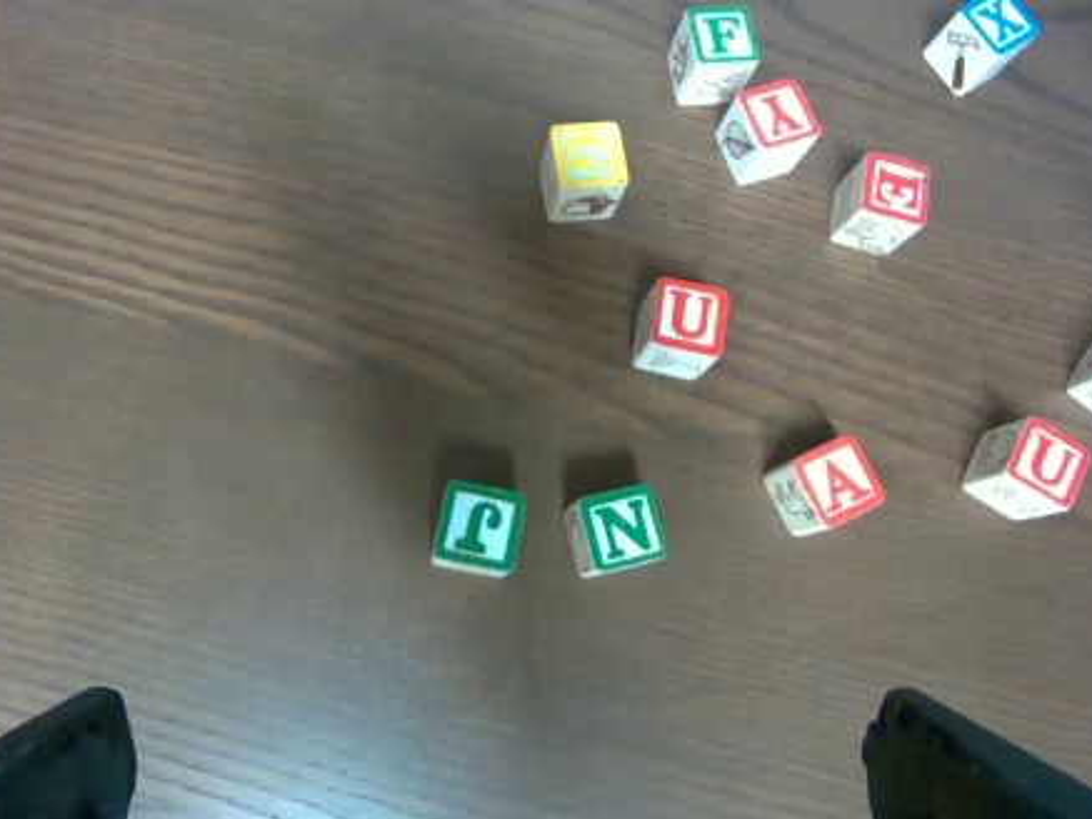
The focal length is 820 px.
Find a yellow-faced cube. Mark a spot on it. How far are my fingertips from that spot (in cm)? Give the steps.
Where the fingertips would meet: pixel (484, 738), depth ≈ 9.5 cm
Yellow-faced cube: pixel (583, 171), depth ≈ 34.2 cm
Ahead = object depth − fingertip depth = 34.2 − 9.5 = 24.7 cm
Right of the fingertips ≈ 3.9 cm
Down from the fingertips ≈ -15.2 cm
Distance = √(ahead² + right² + down²) = √(24.7² + 3.9² + (-15.2)²) = 29.3 cm
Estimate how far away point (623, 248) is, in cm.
36.8
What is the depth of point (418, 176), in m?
0.367
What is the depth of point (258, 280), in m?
0.349
